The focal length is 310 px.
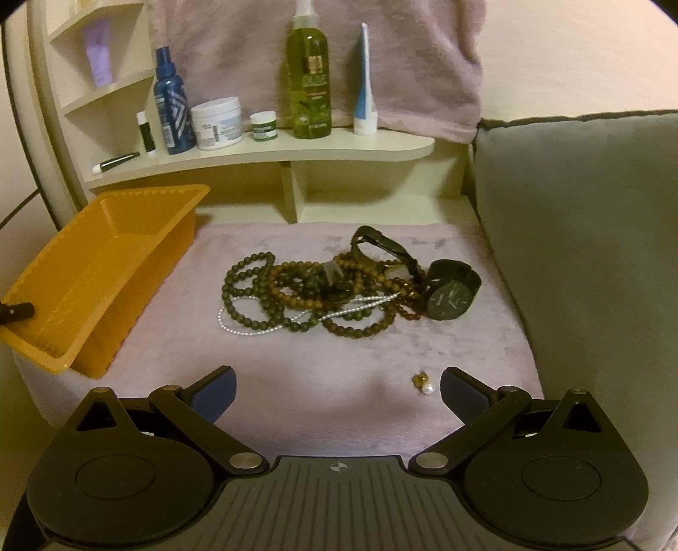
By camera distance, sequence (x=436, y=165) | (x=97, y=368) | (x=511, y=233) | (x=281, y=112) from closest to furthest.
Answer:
(x=97, y=368), (x=511, y=233), (x=281, y=112), (x=436, y=165)

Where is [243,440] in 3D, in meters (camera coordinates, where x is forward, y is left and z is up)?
(0.201, 0.065, -0.104)

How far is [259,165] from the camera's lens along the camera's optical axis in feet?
1.328

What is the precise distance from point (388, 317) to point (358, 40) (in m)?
0.312

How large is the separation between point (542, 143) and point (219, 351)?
13.60 inches

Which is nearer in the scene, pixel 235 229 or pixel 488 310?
pixel 488 310

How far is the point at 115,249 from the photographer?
0.365m

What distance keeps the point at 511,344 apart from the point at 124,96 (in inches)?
23.63

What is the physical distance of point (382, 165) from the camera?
0.412 meters

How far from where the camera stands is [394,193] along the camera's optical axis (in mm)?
436

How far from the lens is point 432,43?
0.267m

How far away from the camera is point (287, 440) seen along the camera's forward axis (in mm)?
200

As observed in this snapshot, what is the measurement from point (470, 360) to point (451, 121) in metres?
0.286

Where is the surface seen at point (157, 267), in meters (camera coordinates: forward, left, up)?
(0.291, 0.184, 0.026)

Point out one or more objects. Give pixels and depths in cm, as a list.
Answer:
- green bottle (309, 81): 28.8 cm
- pink towel (417, 63): 29.2 cm
- black watch (451, 295): 25.5 cm
- small pearl earring (426, 386): 21.9 cm
- cream shelf (263, 153): 32.2 cm
- blue bottle (170, 110): 31.1 cm

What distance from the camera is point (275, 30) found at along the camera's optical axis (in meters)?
0.275

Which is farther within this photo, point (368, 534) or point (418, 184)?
point (418, 184)

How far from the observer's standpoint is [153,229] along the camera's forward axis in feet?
1.204
